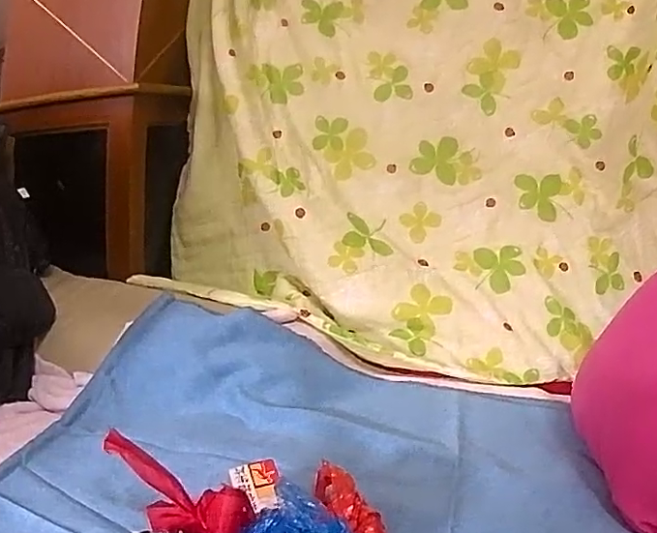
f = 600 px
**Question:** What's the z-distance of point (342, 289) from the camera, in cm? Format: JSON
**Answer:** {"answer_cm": 104.3}

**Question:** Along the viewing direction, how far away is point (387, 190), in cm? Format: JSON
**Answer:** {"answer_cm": 113.9}

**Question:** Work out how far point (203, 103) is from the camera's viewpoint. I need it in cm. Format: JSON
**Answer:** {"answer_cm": 122.1}

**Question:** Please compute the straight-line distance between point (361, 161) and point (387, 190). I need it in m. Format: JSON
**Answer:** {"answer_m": 0.078}

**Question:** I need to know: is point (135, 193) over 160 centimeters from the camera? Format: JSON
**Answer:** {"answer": false}

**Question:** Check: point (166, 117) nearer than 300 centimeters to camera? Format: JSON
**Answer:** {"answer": true}

